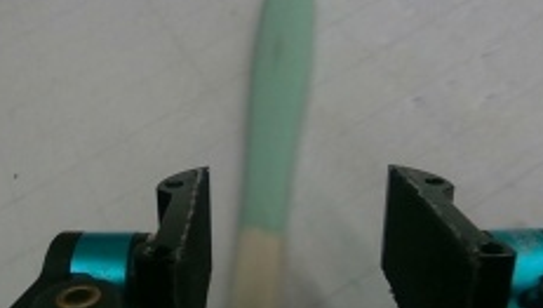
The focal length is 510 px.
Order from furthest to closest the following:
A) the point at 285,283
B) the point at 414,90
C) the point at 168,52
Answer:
the point at 168,52 > the point at 414,90 > the point at 285,283

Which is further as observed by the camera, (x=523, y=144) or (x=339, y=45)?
(x=339, y=45)

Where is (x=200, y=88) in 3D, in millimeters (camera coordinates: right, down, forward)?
(-23, -21, 168)

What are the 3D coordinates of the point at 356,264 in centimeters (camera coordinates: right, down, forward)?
(2.1, 2.7, 12.5)

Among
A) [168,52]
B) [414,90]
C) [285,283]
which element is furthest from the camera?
[168,52]

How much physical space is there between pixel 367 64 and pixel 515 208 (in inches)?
2.41

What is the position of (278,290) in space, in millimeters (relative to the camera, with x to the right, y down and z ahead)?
(2, 34, 124)

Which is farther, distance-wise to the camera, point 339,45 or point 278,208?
point 339,45

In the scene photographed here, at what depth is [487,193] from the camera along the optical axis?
129 mm

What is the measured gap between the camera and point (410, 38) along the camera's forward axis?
164 mm

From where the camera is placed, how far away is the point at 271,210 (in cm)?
13.7

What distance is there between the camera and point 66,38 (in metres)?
0.20

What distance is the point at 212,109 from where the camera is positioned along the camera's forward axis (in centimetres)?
16.2

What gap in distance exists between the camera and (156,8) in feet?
0.64

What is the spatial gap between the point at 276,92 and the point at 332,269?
0.199ft

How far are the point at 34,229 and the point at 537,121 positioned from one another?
0.14m

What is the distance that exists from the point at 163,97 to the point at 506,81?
10.4 cm

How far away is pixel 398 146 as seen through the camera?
142 mm

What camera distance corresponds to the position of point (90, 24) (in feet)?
0.65

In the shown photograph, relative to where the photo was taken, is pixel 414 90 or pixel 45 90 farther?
pixel 45 90

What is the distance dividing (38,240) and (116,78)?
0.06m

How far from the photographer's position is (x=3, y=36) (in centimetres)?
20.5

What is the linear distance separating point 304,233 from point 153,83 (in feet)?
0.26
